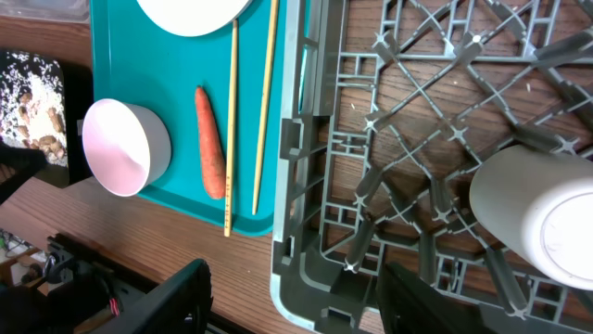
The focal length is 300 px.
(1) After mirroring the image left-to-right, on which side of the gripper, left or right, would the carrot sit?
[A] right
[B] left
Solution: A
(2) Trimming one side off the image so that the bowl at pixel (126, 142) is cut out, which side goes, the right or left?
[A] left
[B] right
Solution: A
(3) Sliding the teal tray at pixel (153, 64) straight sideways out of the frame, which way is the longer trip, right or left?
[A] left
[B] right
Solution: B
